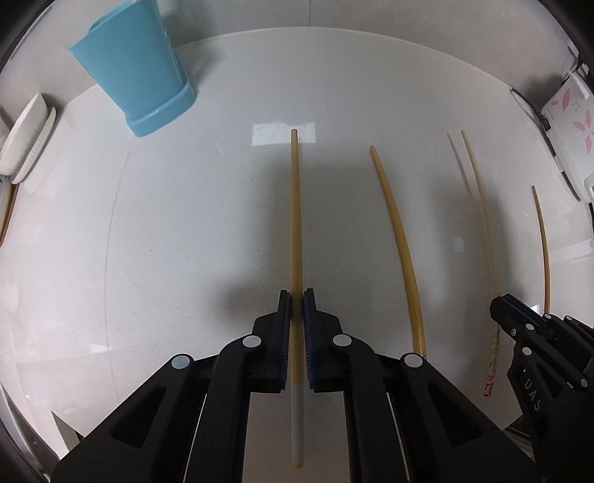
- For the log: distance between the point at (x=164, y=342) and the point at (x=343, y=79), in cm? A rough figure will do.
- 28 cm.
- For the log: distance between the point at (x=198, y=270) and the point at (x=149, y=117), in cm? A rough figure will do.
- 15 cm.
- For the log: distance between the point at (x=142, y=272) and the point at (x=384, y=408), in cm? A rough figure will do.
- 17 cm.
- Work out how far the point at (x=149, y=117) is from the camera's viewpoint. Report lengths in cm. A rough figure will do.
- 16 cm.
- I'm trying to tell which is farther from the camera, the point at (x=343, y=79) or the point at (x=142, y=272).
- The point at (x=343, y=79).
